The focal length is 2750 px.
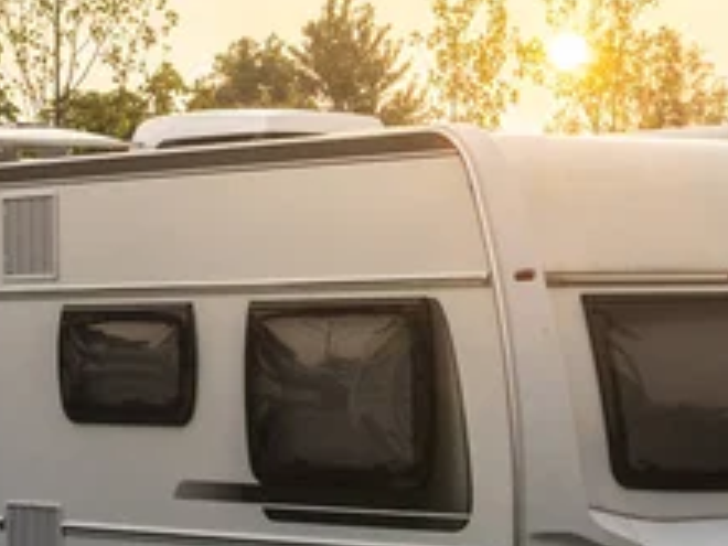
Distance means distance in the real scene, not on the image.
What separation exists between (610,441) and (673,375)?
1.29 ft

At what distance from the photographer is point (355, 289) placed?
9.35m

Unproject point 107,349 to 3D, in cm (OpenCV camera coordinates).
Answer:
(-96, 29, 1031)

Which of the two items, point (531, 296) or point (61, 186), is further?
point (61, 186)

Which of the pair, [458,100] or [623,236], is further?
[458,100]

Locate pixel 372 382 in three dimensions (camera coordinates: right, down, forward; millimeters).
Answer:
(28, 368, 9259)

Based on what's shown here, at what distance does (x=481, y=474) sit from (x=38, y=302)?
8.30 ft

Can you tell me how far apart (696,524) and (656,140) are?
139cm

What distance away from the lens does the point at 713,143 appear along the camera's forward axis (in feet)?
31.8

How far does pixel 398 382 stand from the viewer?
9157 mm

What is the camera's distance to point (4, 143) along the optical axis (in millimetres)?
11820

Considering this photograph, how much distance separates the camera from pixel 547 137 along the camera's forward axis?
29.9ft

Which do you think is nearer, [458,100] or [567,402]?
[567,402]

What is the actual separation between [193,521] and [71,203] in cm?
143

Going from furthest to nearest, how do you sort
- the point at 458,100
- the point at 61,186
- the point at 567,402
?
1. the point at 458,100
2. the point at 61,186
3. the point at 567,402

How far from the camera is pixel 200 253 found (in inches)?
393

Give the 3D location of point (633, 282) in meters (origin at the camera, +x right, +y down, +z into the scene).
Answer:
(0.90, 0.03, 9.14)

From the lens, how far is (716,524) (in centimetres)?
914

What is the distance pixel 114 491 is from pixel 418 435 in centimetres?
166

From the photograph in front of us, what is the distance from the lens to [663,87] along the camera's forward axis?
151 feet

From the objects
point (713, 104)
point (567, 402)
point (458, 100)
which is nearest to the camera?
point (567, 402)

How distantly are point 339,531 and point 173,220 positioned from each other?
147cm

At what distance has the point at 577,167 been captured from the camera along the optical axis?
9151mm
